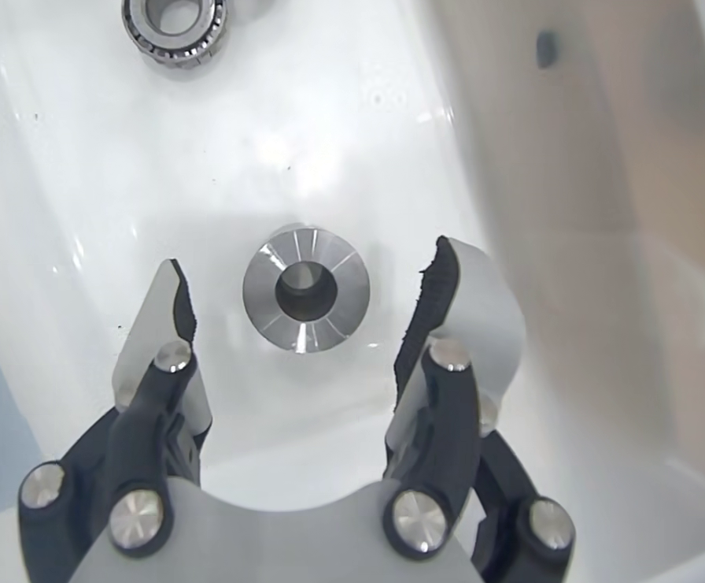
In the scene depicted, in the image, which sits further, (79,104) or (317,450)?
(317,450)

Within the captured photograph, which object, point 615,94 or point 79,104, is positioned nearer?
point 615,94

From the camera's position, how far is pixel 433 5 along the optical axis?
0.14 m

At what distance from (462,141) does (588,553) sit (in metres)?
0.20

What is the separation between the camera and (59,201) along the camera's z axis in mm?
136

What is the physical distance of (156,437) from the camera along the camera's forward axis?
68 millimetres

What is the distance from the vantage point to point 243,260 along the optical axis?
6.03 inches

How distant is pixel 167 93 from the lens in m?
0.13

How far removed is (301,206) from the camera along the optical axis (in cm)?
15.2

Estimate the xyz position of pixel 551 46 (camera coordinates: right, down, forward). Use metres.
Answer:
(0.054, -0.066, 0.101)

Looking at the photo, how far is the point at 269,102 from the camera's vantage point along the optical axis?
141 millimetres

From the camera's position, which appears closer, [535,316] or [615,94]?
[615,94]

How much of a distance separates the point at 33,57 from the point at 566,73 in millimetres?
190

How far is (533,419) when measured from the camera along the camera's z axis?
0.18m

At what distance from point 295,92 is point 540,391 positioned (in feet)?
0.54

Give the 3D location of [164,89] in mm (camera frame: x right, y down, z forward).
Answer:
(-75, -80, 134)

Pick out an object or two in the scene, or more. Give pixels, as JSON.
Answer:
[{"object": "silver flanged bushing", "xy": [308, 298]}]

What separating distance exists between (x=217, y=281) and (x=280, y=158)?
0.06m
